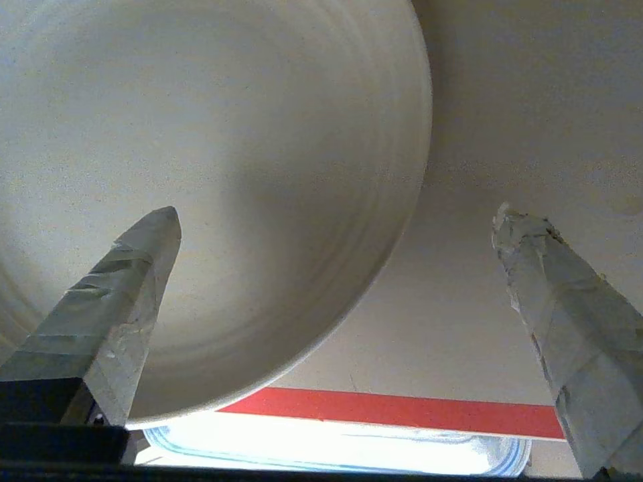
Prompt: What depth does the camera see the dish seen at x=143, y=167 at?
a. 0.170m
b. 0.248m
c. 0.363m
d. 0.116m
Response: a.

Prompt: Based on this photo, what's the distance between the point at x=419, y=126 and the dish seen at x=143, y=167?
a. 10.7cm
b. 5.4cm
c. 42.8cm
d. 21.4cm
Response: a.

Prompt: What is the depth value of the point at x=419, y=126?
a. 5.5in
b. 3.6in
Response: a.

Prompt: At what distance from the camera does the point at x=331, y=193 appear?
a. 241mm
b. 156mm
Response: b.

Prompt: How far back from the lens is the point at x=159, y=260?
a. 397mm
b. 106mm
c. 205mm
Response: b.

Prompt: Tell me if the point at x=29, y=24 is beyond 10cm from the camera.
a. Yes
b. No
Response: a.

